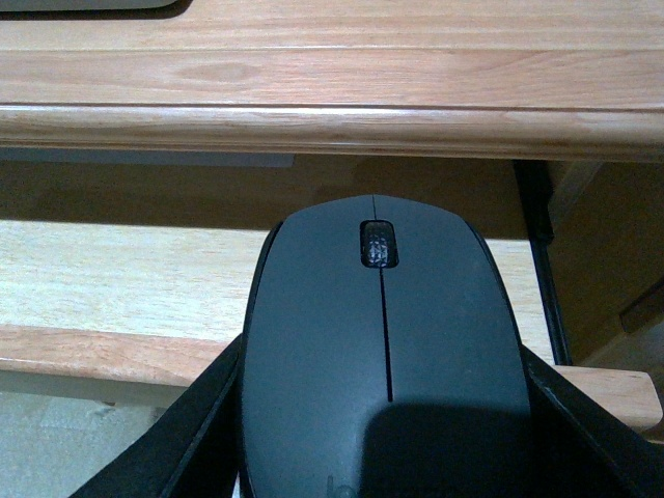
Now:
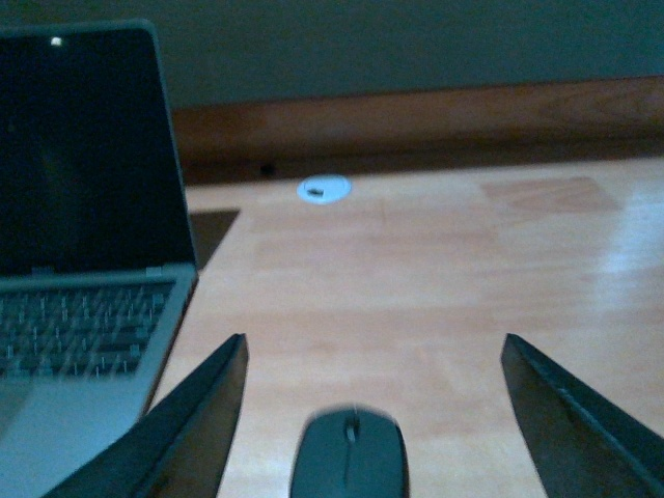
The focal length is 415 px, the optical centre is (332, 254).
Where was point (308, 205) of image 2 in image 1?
out of view
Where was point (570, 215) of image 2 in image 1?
out of view
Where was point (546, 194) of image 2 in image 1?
out of view
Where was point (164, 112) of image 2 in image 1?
out of view
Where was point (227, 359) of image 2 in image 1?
on the gripper
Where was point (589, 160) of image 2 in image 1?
out of view
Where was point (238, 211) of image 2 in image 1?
out of view
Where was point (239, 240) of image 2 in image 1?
out of view
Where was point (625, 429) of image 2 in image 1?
on the gripper
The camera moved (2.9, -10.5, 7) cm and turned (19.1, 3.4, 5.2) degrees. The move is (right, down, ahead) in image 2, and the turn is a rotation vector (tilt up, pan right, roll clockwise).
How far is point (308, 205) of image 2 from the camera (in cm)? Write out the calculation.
In image 1: out of view, so can't triangulate
Depth by eye ≈ 47.6 cm
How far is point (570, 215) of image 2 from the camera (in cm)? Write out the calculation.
In image 1: out of view, so can't triangulate
Depth by eye ≈ 41.7 cm
